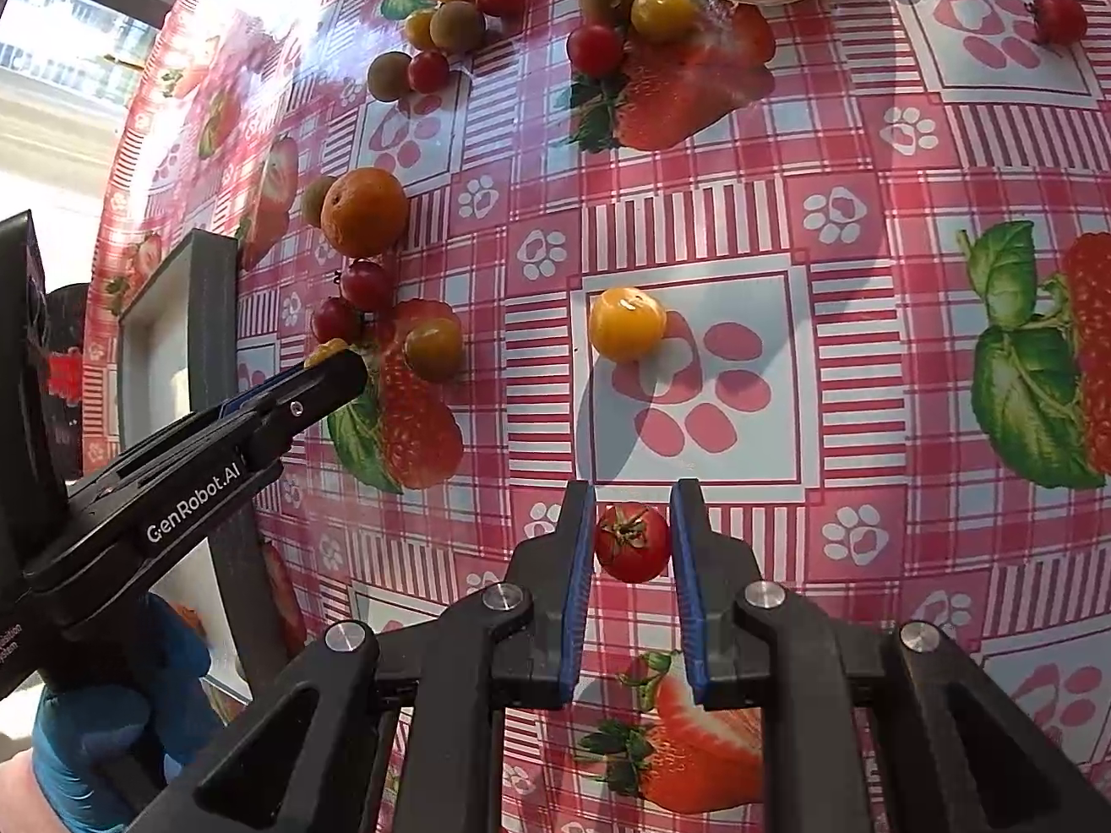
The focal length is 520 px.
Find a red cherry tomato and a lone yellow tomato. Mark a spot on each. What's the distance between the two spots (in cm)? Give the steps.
Red cherry tomato: pixel (632, 540), depth ≈ 11.5 cm
Lone yellow tomato: pixel (628, 324), depth ≈ 14.6 cm
Gap in the image plane ≈ 5.2 cm
Depth gap = 14.6 - 11.5 = 3.1 cm
Distance = sqrt(gap in the image plane^2 + depth gap^2) = sqrt(5.2^2 + 3.1^2) = 6.1 cm
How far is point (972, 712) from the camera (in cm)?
4.6
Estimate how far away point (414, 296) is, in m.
0.20
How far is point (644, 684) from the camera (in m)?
0.15
